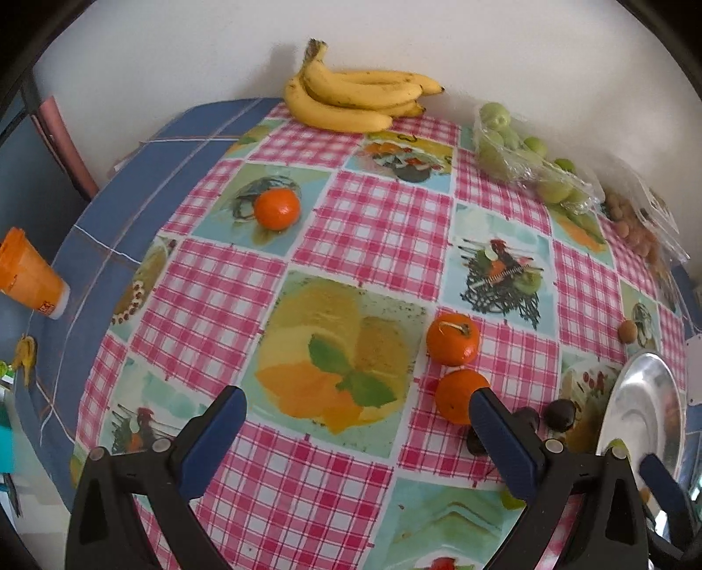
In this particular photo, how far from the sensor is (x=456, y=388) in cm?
15.1

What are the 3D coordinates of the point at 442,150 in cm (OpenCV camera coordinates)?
(11.5, -20.9, 29.8)

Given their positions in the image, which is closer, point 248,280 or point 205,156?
point 248,280

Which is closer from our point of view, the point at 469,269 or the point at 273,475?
the point at 273,475

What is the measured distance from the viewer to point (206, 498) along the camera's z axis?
13.8 centimetres

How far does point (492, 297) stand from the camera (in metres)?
0.209

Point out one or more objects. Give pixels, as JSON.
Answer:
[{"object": "orange cup", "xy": [26, 276]}]

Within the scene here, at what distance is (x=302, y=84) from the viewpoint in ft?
0.919

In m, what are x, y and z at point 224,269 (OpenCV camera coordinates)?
(-0.115, -0.035, 0.215)

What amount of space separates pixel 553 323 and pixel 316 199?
0.841 feet

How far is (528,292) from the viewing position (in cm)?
21.2

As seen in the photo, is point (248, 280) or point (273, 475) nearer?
point (273, 475)

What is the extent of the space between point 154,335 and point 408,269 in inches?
9.04

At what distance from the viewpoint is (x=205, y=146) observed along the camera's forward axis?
306 mm

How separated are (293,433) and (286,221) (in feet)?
0.553

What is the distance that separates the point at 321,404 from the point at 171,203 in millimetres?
293

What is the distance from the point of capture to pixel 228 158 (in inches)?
11.18

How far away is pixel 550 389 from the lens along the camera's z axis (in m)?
0.176
